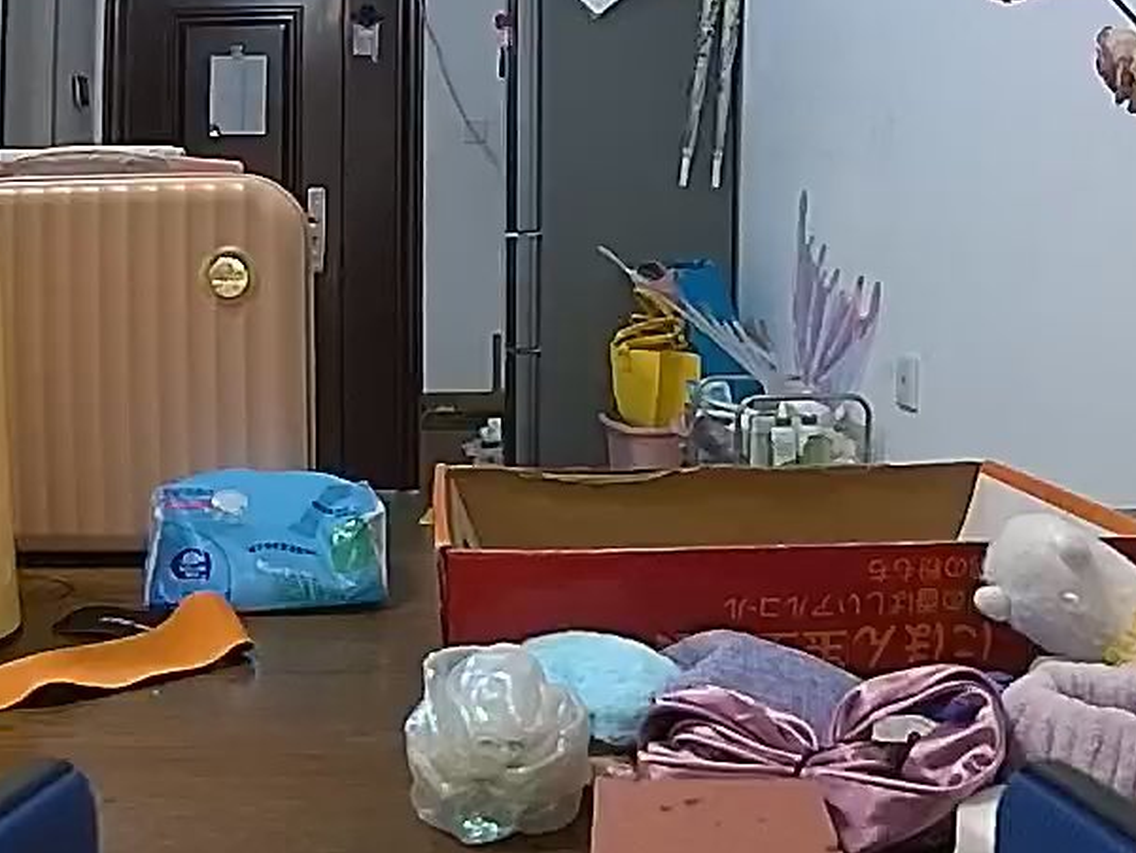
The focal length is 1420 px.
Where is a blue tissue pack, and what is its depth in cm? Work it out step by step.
Pixel: (263, 545)
Endpoints: (146, 541), (386, 541)
Span in pixels = 386 − 146 = 240 px
Physical span ≈ 12.8 cm
Distance from the camera = focal length × physical span / span in pixels = 1420 × 12.8 / 240 = 75.7 cm
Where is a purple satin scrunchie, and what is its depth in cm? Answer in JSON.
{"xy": [859, 740], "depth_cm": 43.5}
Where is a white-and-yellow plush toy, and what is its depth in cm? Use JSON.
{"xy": [1114, 613], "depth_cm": 50.9}
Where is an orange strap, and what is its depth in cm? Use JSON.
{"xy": [27, 672], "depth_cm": 60.5}
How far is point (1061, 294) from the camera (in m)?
1.708
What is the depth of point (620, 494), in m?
0.798
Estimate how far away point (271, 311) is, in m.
0.818
